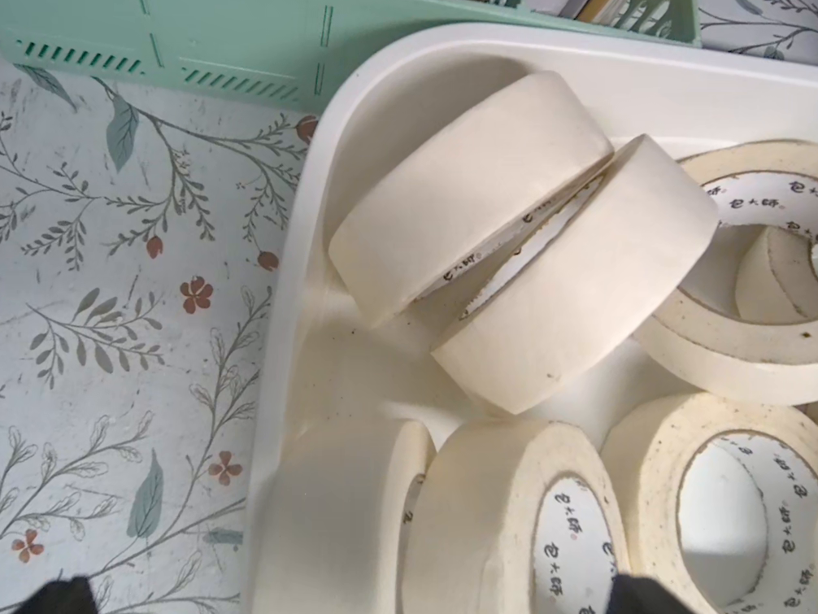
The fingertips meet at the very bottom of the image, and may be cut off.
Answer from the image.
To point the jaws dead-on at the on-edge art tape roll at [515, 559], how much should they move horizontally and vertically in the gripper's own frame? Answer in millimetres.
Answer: Go 53 millimetres to the right and 55 millimetres down.
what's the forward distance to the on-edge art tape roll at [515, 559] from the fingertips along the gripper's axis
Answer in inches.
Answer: Close to 2.1 inches.
